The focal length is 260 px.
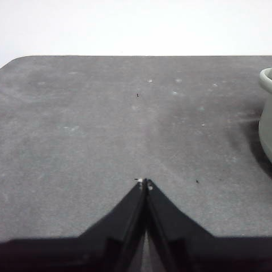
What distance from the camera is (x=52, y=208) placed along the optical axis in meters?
0.274

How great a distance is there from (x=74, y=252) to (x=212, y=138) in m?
0.351

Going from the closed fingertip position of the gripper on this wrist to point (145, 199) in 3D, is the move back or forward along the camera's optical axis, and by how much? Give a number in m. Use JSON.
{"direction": "back", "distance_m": 0.023}

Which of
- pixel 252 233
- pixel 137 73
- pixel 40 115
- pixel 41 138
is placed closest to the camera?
pixel 252 233

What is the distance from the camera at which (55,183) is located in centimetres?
30.5

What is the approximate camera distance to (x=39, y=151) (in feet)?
1.173

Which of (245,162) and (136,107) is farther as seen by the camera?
(136,107)

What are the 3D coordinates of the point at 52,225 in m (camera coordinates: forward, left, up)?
(0.256, 0.081, -0.088)

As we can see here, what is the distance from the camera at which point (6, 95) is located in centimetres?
51.4

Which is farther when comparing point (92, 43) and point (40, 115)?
point (92, 43)

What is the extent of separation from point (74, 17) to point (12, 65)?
0.202 m

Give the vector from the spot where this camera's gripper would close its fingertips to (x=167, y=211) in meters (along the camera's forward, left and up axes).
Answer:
(-0.038, -0.007, -0.001)

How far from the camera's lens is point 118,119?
43.1 centimetres

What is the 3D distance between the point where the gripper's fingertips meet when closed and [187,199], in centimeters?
16.3

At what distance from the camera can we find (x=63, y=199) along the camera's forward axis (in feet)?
0.933

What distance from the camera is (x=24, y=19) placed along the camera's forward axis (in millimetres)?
691

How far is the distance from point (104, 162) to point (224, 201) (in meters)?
0.154

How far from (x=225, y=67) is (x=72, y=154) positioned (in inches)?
18.75

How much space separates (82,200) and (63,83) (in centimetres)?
35.1

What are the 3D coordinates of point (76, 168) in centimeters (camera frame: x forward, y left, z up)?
(32.7, 7.4, -4.1)

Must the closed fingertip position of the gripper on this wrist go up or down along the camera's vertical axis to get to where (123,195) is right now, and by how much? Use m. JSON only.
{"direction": "down", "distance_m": 0.040}

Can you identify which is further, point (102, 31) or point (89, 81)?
point (102, 31)

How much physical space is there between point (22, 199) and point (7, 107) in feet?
0.805

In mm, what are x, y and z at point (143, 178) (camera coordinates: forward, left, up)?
(310, -9, -51)

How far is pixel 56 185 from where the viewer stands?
30.3 centimetres

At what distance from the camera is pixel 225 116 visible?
43.8 centimetres

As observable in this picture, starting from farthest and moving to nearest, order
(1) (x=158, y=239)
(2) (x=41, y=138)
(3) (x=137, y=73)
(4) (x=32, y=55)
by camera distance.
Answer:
1. (4) (x=32, y=55)
2. (3) (x=137, y=73)
3. (2) (x=41, y=138)
4. (1) (x=158, y=239)
